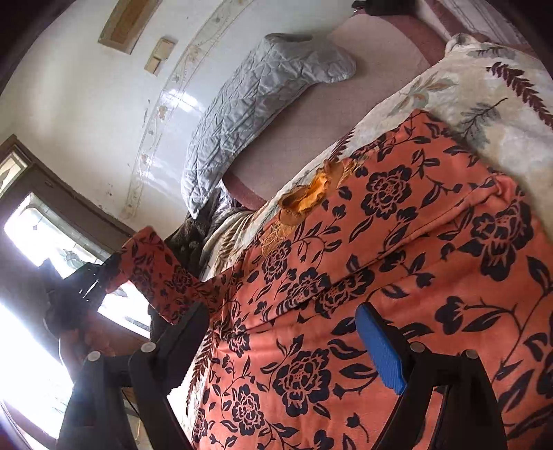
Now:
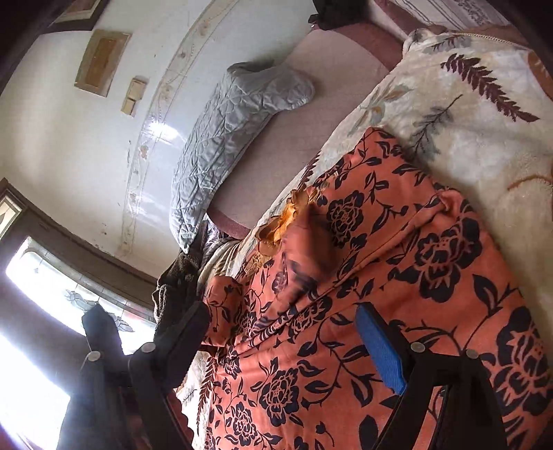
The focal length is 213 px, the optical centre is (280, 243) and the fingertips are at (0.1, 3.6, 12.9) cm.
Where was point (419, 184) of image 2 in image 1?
[472, 165]
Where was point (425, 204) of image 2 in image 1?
[480, 184]
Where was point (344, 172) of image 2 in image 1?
[387, 147]
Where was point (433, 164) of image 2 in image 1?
[483, 152]
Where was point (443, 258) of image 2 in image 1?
[504, 234]
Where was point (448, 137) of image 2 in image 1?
[498, 130]
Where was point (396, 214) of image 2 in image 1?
[449, 191]
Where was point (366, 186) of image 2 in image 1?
[414, 162]
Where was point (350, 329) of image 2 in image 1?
[405, 303]
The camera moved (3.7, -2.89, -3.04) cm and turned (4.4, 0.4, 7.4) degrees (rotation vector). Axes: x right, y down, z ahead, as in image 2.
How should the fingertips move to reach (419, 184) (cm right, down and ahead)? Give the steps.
Same point in image 1: (472, 165)
Lens distortion: too large to triangulate
Depth by eye: about 16.3 cm
Right of the camera: about 13.0 cm
Down from the camera: about -5.6 cm
Offset = (right, down, depth) - fingertips = (13.0, -5.6, 16.3) - (0.1, 3.6, 12.9) = (12.9, -9.2, 3.4) cm
Between the fingers? no
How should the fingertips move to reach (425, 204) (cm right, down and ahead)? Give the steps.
Same point in image 1: (480, 184)
Lens distortion: too large to triangulate
Depth by eye: about 15.0 cm
Right of the camera: about 12.4 cm
Down from the camera: about -3.4 cm
Offset = (right, down, depth) - fingertips = (12.4, -3.4, 15.0) - (0.1, 3.6, 12.9) = (12.3, -7.0, 2.1) cm
Between the fingers? no
